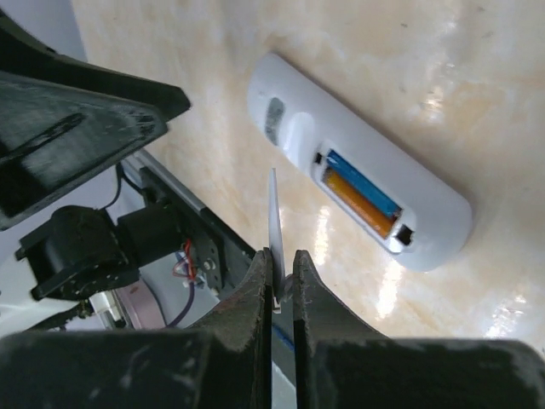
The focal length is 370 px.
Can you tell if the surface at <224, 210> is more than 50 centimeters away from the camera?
no

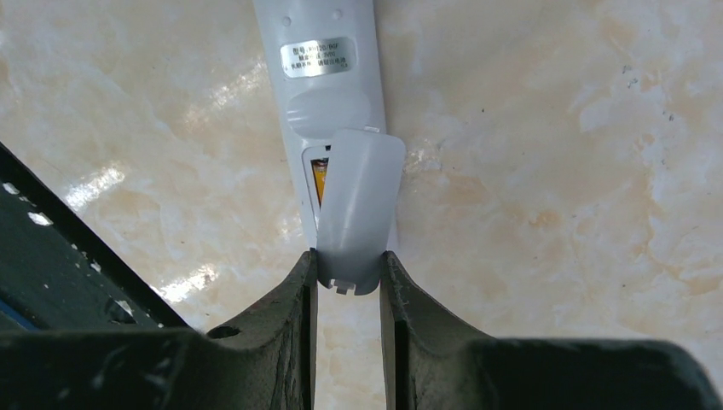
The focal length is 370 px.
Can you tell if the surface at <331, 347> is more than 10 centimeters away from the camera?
yes

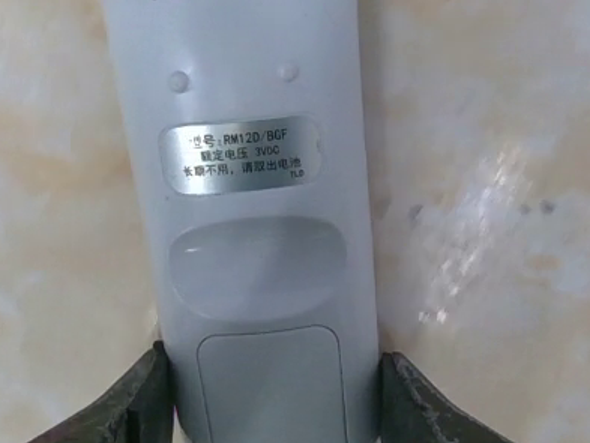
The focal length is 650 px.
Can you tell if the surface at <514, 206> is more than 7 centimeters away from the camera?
yes

